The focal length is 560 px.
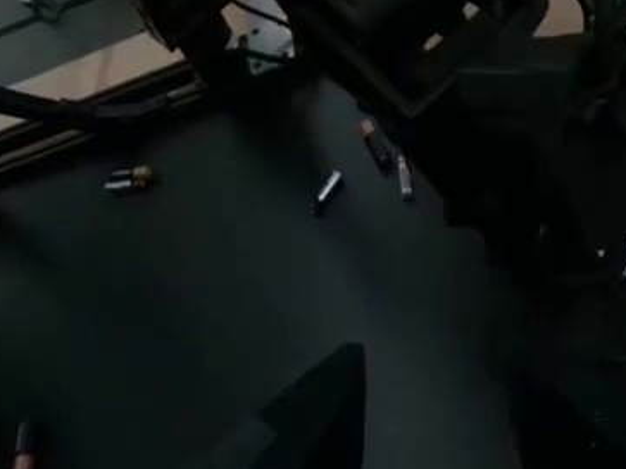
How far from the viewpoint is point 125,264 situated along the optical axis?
55.8cm

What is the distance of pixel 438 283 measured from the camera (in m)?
0.425

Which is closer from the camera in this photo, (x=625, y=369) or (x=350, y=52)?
(x=350, y=52)

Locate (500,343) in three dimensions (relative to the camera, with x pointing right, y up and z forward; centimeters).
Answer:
(13.4, -7.8, 38.3)

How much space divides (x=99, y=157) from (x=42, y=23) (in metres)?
2.411

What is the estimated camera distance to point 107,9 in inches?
101.13

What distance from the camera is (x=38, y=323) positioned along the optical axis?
56.1 cm

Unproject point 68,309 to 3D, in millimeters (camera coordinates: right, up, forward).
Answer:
(-228, -72, 556)

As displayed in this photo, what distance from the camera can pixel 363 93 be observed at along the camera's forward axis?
24.1 cm

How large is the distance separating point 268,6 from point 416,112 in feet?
1.606

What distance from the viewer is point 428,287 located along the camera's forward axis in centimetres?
42.7

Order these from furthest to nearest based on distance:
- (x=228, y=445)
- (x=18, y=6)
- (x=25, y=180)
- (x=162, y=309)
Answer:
(x=18, y=6) > (x=25, y=180) > (x=162, y=309) > (x=228, y=445)

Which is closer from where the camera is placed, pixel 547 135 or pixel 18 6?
pixel 547 135

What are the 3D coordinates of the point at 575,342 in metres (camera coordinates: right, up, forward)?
(0.180, -0.074, 0.364)

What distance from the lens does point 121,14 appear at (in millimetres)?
2494

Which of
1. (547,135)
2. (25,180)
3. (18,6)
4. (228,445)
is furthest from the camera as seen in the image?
(18,6)

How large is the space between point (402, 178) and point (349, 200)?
0.052m

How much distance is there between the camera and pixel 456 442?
0.360 meters

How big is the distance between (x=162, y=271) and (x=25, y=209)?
225mm

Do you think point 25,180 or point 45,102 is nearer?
point 45,102

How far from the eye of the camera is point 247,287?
49.1 cm

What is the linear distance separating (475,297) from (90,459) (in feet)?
1.083

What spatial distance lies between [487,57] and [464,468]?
0.858ft
